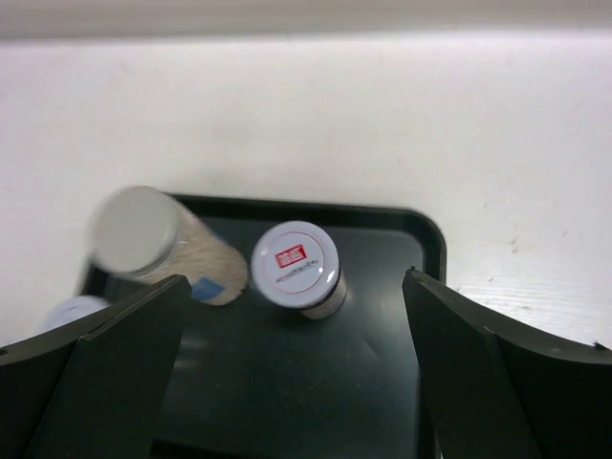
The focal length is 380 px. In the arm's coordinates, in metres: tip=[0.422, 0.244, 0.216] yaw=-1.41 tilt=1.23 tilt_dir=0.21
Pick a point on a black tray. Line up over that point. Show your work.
Black tray: at (271, 382)
Spot straight below the gripper: (337, 331)
Offset right in the image ≈ -0.059 m
Offset up in the image ≈ -0.041 m
Image right, in the arm's axes = (cos(yaw), sin(yaw)) = (cos(-1.41), sin(-1.41)) = (0.160, -0.987)
Image up, in the arm's axes = (-sin(yaw), cos(yaw)) = (0.987, 0.160)
Move = offset right × image right + offset up × image up = -0.059 × (0.160, -0.987) + (-0.041) × (0.987, 0.160) = (-0.050, 0.052) m
New position = tip + move = (0.422, 0.244) + (-0.050, 0.052) = (0.372, 0.296) m
Length of the move = √((-0.050)² + 0.052²) = 0.072 m
Lined up already (within 0.02 m)? 0.072 ≥ 0.02, so no
